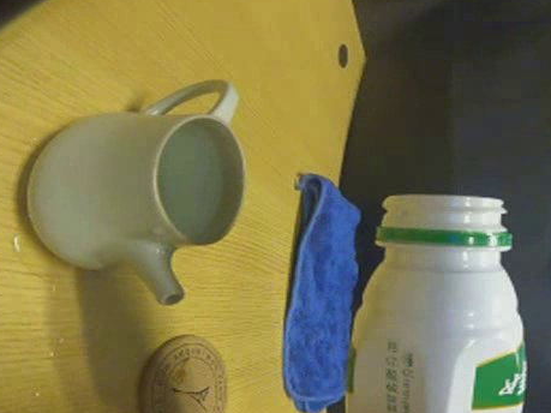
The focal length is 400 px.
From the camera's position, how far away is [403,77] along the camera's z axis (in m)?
0.629

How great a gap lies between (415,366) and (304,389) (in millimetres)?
333

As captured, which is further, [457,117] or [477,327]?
[457,117]

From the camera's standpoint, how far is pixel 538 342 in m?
0.397

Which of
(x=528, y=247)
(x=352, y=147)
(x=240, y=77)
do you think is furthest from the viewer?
(x=352, y=147)

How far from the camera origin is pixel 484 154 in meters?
0.526

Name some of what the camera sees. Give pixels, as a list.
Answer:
- water bottle [437, 365]

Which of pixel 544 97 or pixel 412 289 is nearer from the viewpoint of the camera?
pixel 412 289

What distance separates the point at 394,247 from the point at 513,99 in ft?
1.931

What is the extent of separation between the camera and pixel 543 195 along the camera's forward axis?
0.463 metres

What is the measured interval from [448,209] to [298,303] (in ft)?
0.992

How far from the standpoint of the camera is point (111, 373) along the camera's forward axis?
0.170m

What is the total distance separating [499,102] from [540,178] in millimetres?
164

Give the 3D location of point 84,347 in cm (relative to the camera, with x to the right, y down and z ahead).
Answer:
(-9.5, 6.2, 15.9)

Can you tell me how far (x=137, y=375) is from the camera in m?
0.187

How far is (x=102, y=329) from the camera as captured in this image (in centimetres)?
17.3

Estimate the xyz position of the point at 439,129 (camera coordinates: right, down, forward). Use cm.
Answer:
(24.0, -14.7, 57.2)

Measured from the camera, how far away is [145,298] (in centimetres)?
20.6
